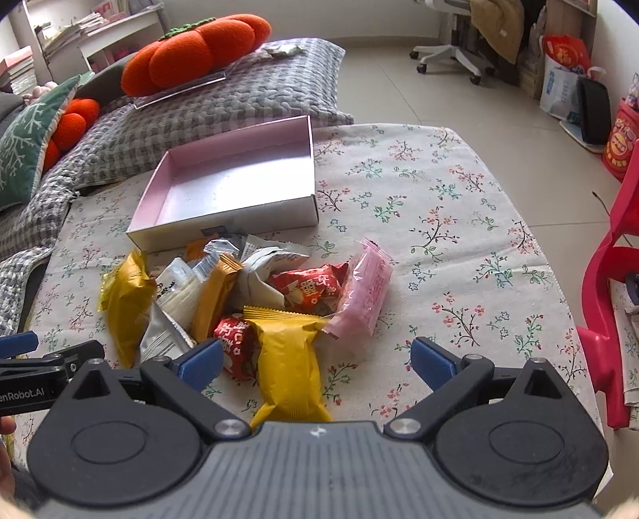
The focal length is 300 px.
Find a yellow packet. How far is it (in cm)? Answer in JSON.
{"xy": [288, 359], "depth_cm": 21.4}
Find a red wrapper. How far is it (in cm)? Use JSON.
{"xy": [236, 343], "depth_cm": 24.0}
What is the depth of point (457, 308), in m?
0.264
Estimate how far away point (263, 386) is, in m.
0.213
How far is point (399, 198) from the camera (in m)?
0.353
